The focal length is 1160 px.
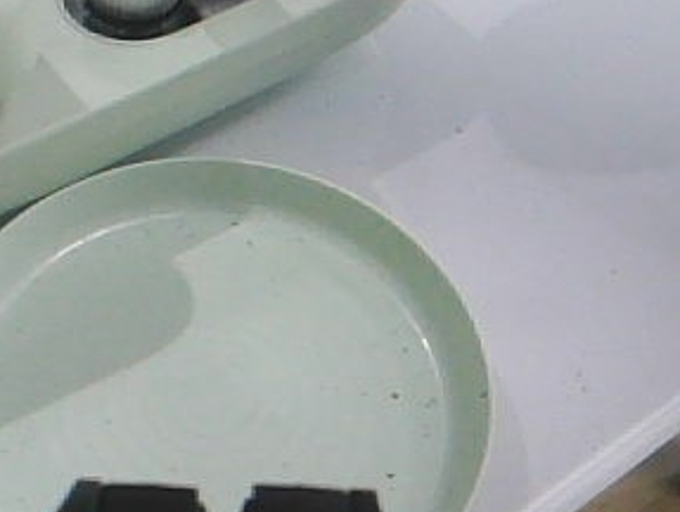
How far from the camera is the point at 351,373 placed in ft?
1.317

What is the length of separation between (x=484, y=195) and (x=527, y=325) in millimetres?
62

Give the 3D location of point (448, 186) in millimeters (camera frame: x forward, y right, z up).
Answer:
(468, 43, 27)

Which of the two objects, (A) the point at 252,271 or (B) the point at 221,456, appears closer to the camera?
(B) the point at 221,456

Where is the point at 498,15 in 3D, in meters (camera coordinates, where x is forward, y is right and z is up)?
(0.532, 0.070, 0.106)

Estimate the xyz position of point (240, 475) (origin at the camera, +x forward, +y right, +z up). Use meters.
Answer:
(0.372, -0.032, -0.071)

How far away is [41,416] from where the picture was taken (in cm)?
37.3

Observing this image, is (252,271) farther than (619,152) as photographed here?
No

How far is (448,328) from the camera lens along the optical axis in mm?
408

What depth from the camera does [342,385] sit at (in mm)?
398

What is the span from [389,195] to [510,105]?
7.5cm

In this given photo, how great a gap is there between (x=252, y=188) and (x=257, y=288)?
0.040m

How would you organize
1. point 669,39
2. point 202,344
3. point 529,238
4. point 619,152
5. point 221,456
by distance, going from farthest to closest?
1. point 669,39
2. point 619,152
3. point 529,238
4. point 202,344
5. point 221,456

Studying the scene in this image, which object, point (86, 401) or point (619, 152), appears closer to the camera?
point (86, 401)

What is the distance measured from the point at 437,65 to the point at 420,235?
95mm

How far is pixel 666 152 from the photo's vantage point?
1.620 feet

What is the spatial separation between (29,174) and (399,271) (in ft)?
0.443

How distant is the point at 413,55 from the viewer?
1.673ft

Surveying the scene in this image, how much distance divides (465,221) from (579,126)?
0.246 feet

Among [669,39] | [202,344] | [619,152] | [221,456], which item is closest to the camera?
[221,456]

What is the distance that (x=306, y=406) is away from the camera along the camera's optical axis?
1.284 ft

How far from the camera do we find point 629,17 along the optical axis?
0.541 metres

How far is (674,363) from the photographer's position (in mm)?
429
